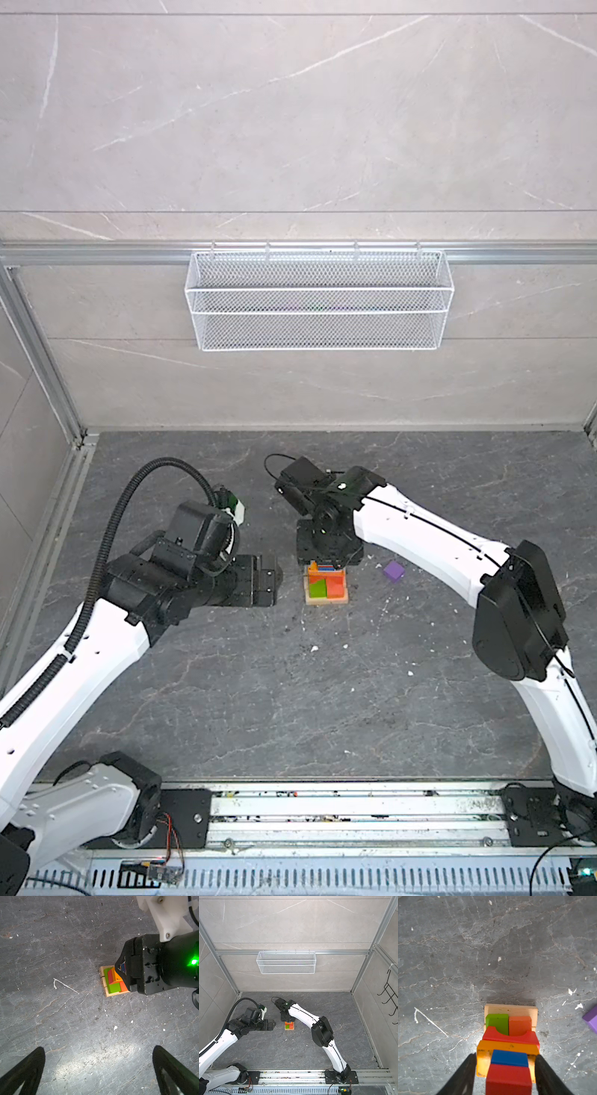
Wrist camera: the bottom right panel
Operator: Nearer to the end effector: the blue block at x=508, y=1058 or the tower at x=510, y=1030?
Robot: the blue block
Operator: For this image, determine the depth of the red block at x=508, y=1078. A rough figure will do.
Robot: about 3 in
